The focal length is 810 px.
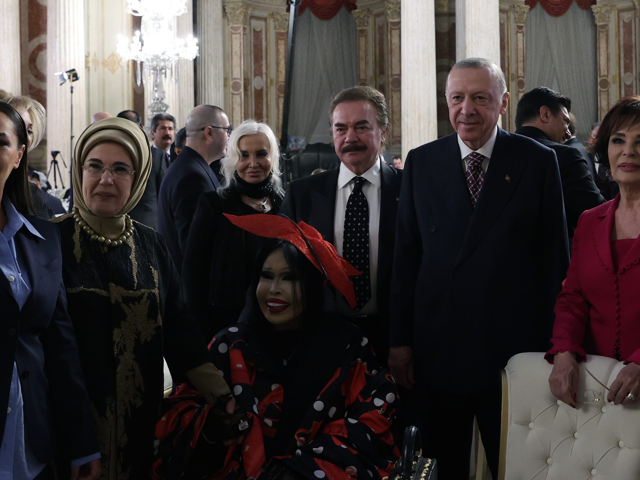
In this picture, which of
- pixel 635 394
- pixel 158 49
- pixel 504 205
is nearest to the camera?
pixel 635 394

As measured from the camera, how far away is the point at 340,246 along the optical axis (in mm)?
3026

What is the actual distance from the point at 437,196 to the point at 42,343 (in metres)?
1.33

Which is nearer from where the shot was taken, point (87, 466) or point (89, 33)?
point (87, 466)

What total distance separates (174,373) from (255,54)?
1257 centimetres

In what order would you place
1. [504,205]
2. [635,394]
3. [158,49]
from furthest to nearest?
[158,49], [504,205], [635,394]

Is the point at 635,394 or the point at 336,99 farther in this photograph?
the point at 336,99

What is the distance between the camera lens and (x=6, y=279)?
2004 mm

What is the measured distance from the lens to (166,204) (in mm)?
4186

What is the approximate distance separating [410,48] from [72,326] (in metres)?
9.90

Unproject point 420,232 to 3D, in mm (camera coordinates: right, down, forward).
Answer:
(349, -27, 2804)

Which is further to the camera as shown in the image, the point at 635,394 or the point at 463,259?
the point at 463,259

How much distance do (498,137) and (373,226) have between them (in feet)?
1.91

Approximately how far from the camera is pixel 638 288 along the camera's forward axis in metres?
2.35

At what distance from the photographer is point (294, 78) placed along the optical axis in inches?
582

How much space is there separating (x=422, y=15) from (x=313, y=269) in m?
9.47

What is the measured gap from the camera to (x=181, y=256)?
4039 mm

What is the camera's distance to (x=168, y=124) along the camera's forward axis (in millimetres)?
6801

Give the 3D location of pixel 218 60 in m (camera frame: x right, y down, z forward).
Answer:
(-1.69, -2.99, 13.60)

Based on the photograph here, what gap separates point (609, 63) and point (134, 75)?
7.88 m

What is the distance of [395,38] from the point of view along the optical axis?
1391cm

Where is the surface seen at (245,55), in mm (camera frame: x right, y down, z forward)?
(-1302, -3225, 14238)

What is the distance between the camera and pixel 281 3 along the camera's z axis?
1457 cm
